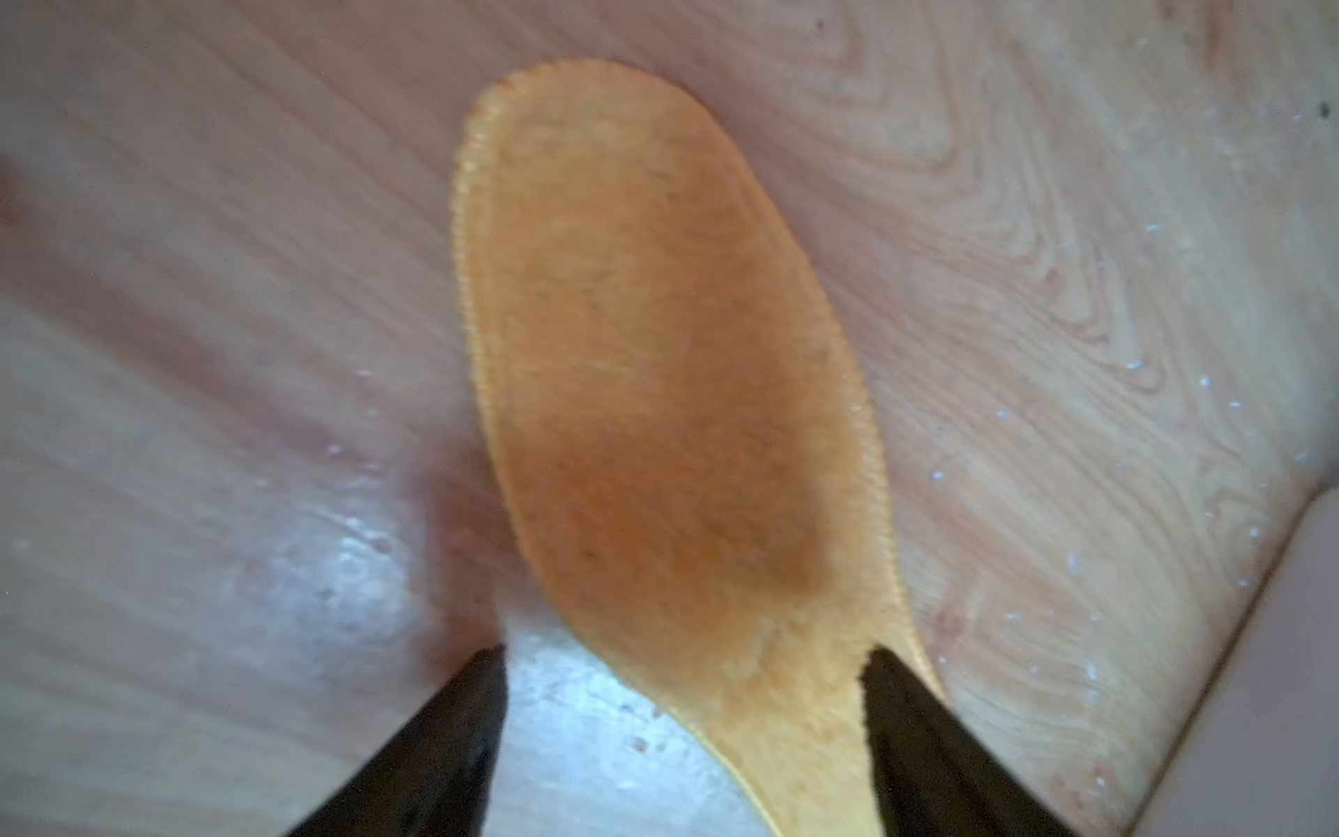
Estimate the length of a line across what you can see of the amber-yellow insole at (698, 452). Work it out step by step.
True span ~ 8.2 cm
Edges: (510, 512), (867, 400)
Span in pixels = sqrt((867 - 510)**2 + (512 - 400)**2) = 374 px
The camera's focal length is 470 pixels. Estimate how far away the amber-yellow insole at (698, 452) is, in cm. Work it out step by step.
Distance = focal length * true span / span in pixels = 470 * 8.2 / 374 = 10.3 cm
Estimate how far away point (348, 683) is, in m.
0.091
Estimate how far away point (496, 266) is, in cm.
8.6
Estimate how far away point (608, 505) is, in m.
0.096
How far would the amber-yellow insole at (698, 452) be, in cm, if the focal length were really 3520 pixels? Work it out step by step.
Distance = focal length * true span / span in pixels = 3520 * 8.2 / 374 = 77.2 cm
